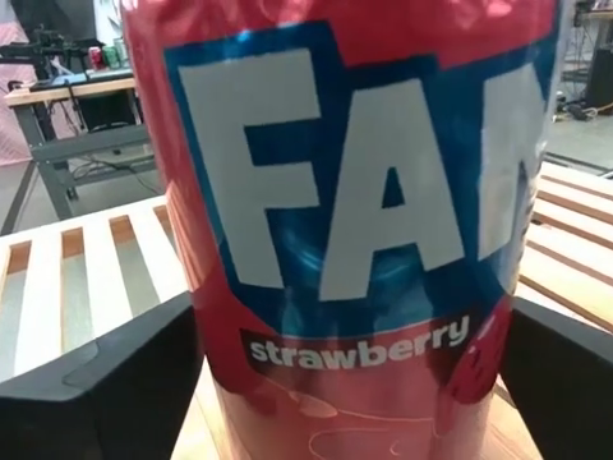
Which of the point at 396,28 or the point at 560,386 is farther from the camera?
the point at 560,386

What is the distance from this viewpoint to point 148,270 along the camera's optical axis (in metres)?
0.199

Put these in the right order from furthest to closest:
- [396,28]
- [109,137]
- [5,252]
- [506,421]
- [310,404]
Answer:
[109,137]
[5,252]
[506,421]
[310,404]
[396,28]

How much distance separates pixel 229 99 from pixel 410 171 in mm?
25

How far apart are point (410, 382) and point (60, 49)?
3.065 metres

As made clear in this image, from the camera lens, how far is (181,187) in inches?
2.44

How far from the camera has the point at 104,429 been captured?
6.1cm

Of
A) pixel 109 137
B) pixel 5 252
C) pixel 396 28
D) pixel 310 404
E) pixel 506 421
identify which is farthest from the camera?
pixel 109 137

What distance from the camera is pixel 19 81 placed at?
2.420m

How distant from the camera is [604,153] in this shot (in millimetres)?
2942

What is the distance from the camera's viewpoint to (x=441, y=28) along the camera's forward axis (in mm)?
48

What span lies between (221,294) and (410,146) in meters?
0.037

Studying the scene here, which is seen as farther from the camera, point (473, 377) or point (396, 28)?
point (473, 377)

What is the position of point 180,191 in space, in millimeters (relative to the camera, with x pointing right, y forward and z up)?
(-19, 63, 6)

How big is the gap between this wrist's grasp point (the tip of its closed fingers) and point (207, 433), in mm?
55

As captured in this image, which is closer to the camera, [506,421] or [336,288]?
[336,288]

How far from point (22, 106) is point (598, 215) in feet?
9.163

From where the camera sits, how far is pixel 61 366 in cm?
6.5

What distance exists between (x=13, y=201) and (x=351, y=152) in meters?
3.747

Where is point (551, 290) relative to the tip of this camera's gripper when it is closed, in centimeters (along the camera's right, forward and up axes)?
(8.5, 5.1, -0.4)

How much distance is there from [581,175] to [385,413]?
0.253 meters

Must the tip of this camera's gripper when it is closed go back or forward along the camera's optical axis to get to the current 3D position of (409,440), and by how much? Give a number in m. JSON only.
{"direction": "back", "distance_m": 0.037}

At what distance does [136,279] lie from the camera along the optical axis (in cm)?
20.1

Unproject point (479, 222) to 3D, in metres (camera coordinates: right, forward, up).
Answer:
(0.025, 0.060, 0.001)

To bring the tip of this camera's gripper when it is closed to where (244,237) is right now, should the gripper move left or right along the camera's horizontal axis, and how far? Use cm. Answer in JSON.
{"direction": "left", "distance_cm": 2.0}

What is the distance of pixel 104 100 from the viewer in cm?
262.1

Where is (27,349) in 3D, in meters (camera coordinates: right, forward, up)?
(-0.105, 0.154, -0.045)
